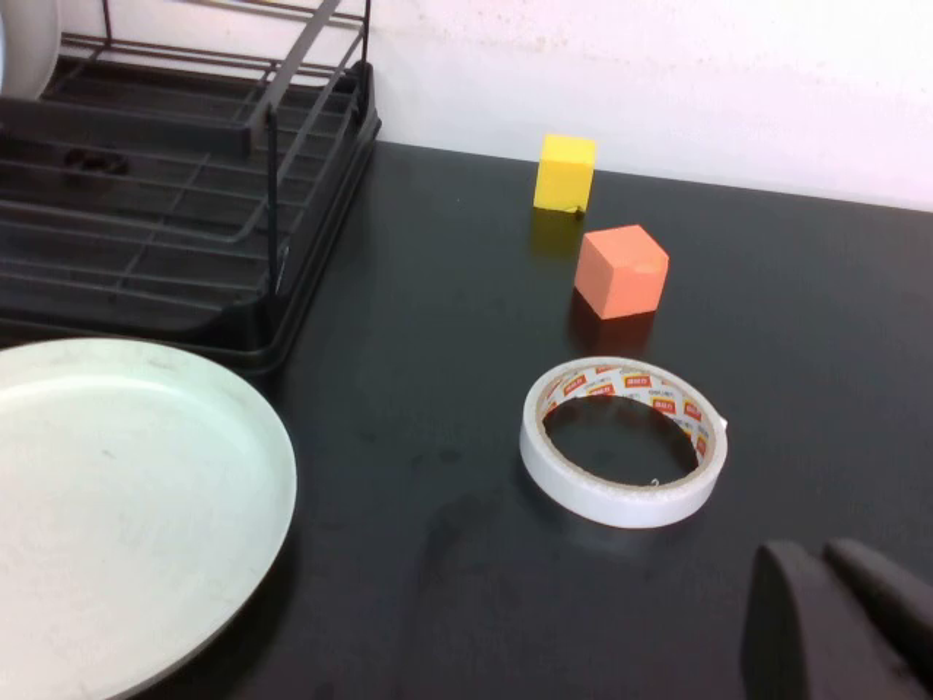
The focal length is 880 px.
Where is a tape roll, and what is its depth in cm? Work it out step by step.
Pixel: (614, 503)
Edges: (523, 418), (721, 468)
Span in pixels = √((721 − 523)² + (468 − 418)²) = 204 px
Real span ≈ 9.3 cm
Depth = focal length × real span ÷ span in pixels = 880 × 9.3 ÷ 204 = 40.1 cm
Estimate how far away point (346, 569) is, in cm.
36.6
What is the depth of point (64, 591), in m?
0.344
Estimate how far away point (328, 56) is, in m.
0.656
